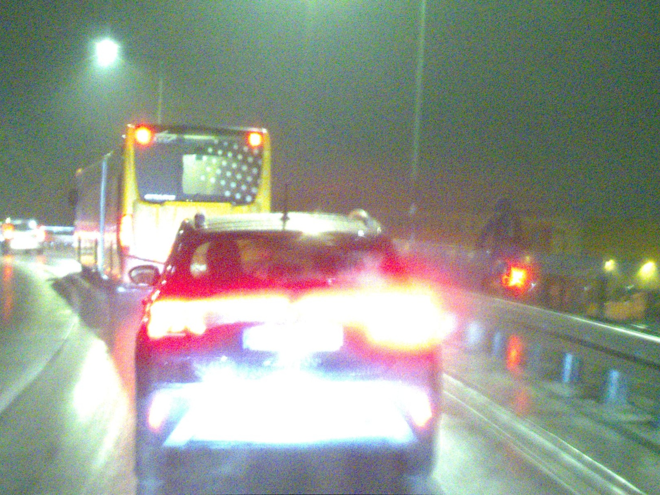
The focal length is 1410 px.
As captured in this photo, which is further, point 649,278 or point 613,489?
point 649,278

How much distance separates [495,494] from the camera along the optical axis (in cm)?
715

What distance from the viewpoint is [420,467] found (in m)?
7.09

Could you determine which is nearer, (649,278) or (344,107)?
(344,107)

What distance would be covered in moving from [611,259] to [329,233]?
1334 cm

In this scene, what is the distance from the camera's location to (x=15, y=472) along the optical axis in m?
8.34

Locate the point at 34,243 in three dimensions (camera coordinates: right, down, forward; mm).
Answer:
(-11819, -165, 56389)

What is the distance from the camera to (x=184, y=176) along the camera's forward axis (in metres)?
22.9

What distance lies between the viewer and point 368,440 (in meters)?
7.00

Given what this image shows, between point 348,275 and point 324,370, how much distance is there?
1.61 feet

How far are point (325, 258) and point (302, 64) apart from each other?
0.98 meters

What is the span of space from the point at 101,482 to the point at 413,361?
1.67 m

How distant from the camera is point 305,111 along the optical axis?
281 inches

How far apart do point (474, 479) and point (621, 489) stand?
3.77 feet

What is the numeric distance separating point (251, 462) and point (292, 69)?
1962 millimetres

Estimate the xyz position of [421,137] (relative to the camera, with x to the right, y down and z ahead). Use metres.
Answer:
(0.45, -0.54, 7.01)

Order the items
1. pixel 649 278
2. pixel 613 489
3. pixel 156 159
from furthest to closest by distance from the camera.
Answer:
pixel 156 159 > pixel 649 278 > pixel 613 489

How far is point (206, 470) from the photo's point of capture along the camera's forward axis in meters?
7.01

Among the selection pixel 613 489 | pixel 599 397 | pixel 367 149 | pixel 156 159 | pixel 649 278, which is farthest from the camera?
pixel 156 159

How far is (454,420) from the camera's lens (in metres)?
7.14

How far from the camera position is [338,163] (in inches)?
279

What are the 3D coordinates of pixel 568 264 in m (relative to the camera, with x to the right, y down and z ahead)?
(3.71, 0.27, 22.04)

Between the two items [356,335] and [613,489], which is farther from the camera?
[613,489]
